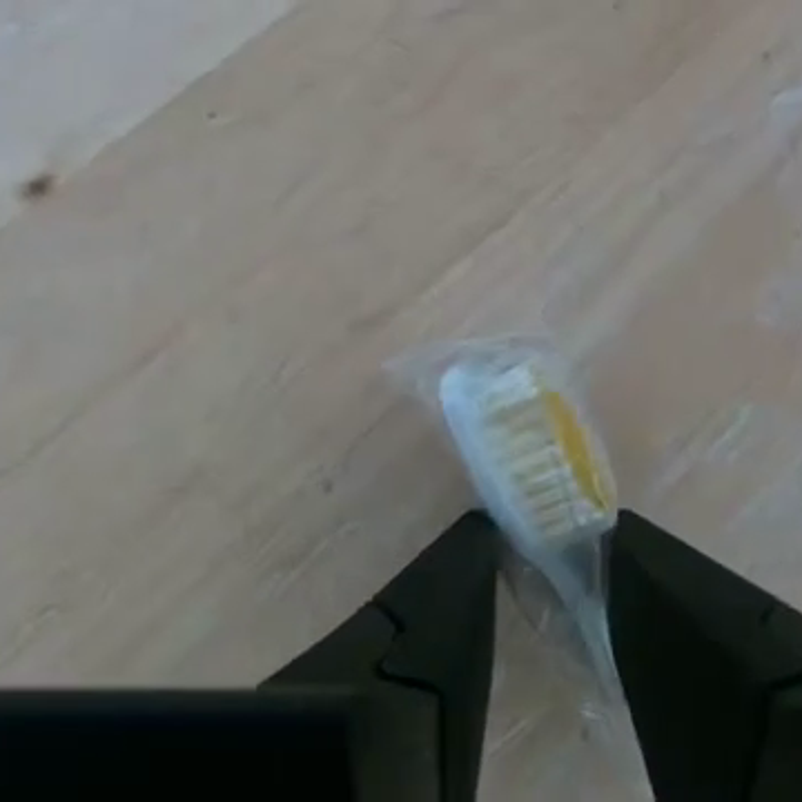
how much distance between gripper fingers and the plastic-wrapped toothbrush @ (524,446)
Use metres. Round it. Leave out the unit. 0.02
